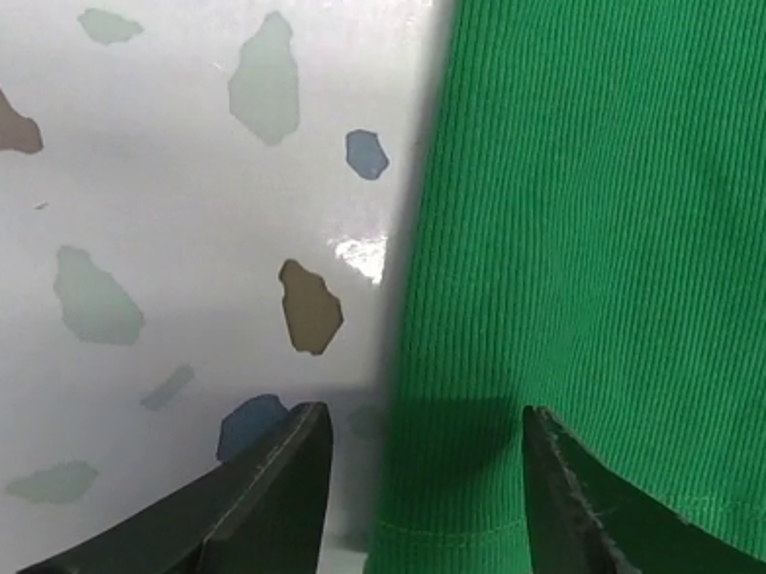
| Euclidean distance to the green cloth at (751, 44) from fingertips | 10.5 centimeters |
